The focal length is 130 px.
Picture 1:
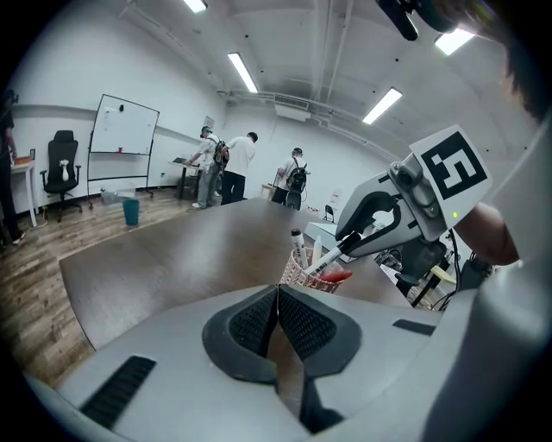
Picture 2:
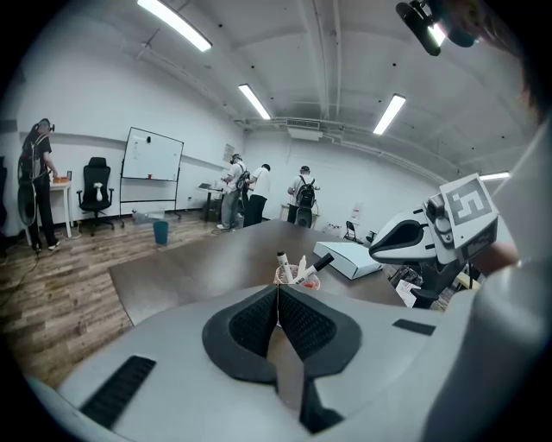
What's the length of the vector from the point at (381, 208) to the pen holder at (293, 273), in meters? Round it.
around 4.1 meters
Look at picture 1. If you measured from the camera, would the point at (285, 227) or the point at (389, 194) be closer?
the point at (389, 194)
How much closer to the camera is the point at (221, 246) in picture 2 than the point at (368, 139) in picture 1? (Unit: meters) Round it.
2.4 meters
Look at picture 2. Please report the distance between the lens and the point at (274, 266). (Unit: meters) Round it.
around 0.4 meters
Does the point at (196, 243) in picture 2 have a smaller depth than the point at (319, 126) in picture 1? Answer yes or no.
yes
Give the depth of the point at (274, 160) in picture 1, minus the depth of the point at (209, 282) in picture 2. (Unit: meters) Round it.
3.4 meters
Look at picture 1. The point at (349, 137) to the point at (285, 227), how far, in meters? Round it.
around 3.8 meters
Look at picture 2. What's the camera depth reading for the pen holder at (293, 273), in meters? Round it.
around 0.3 meters
